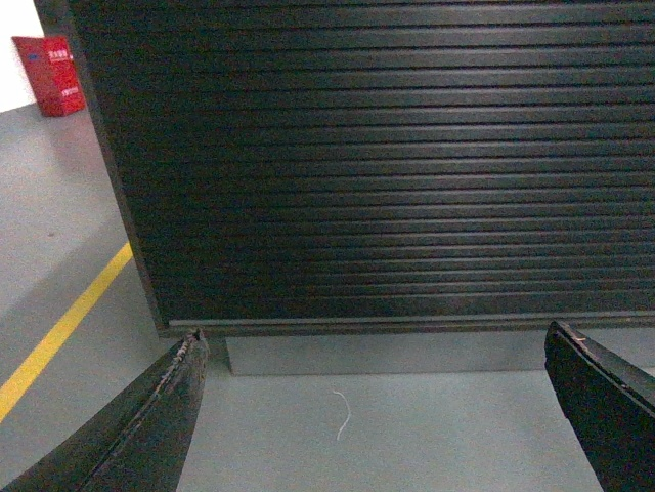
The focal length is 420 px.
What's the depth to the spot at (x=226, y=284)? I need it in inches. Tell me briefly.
The estimated depth of the spot at (x=226, y=284) from the camera is 26.5 inches.

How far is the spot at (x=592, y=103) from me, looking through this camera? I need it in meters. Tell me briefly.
The z-distance from the camera to the spot at (x=592, y=103) is 0.510 meters.

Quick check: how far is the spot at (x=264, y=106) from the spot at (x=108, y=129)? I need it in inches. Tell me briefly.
Between the spot at (x=264, y=106) and the spot at (x=108, y=129), the distance is 7.8 inches.

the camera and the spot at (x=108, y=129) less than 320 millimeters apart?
nope

